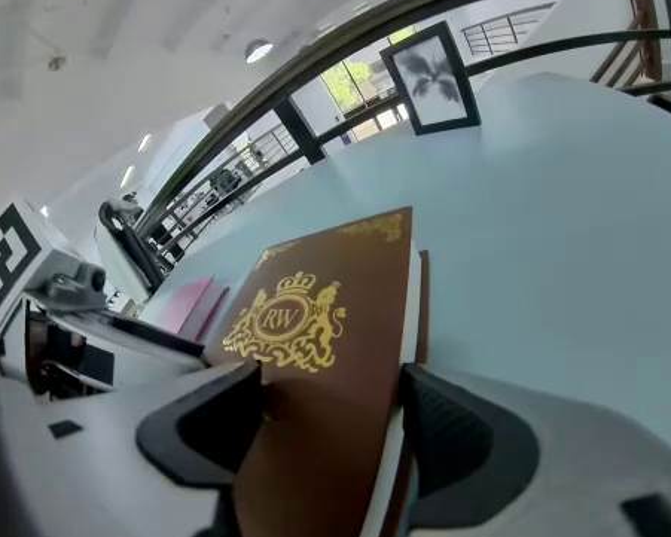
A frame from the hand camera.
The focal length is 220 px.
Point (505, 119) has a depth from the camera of 23.5 cm.
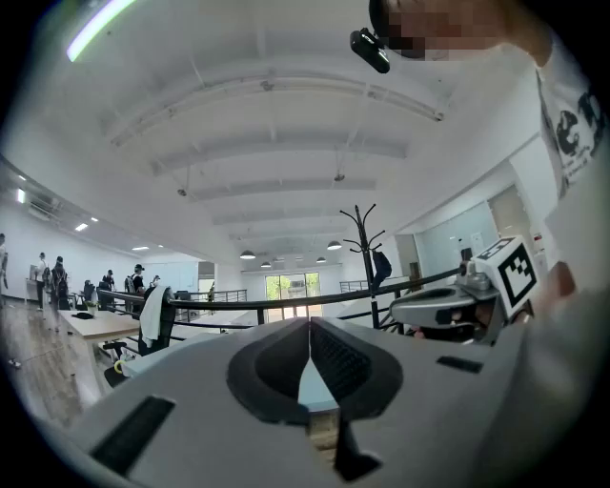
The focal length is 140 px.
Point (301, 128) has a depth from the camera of 216.2 cm.
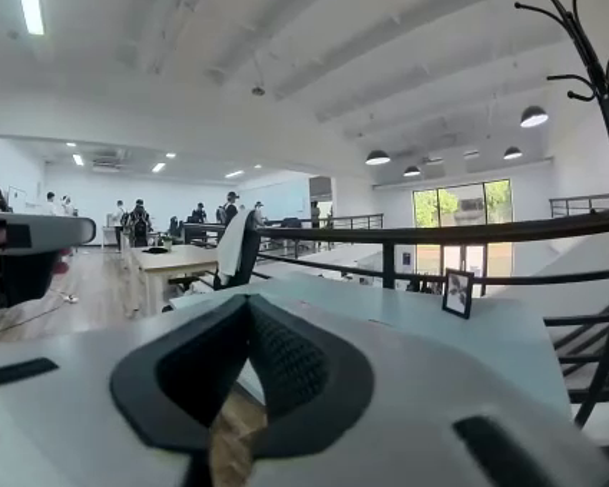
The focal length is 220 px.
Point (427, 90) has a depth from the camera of 369.6 cm.
